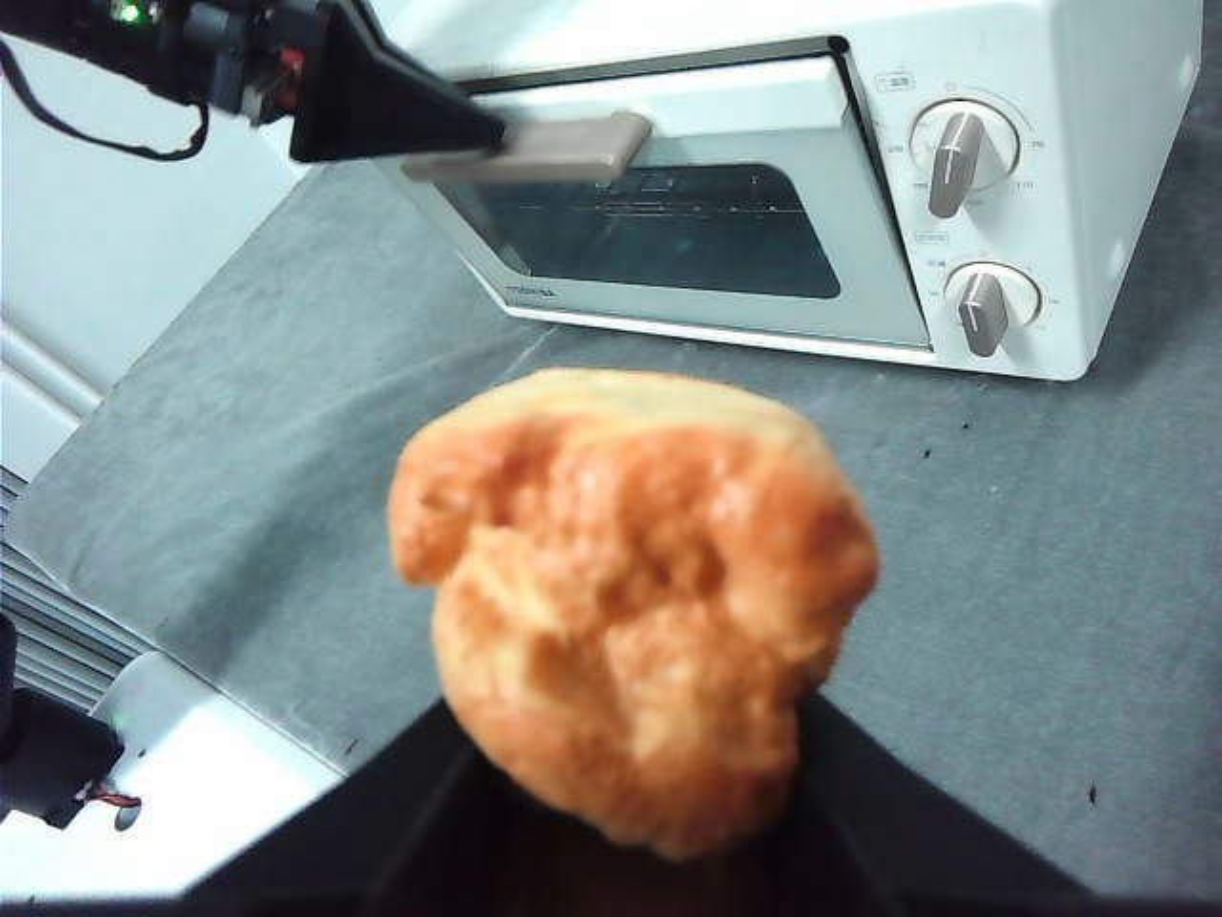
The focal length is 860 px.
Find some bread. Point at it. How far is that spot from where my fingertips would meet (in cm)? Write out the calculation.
Where the fingertips would meet: pixel (633, 662), depth ≈ 12.3 cm
Bread: pixel (646, 543), depth ≈ 8.1 cm
Ahead = object depth - fingertip depth = 8.1 - 12.3 = -4.2 cm
Right of the fingertips ≈ 0.1 cm
Down from the fingertips ≈ -2.1 cm
Total distance = sqrt(ahead^2 + right^2 + down^2) = sqrt((-4.2)^2 + 0.1^2 + (-2.1)^2) = 4.7 cm
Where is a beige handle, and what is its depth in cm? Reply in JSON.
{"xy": [596, 148], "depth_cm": 35.2}
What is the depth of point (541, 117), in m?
0.38
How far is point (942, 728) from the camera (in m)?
0.34
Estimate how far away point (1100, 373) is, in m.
0.40
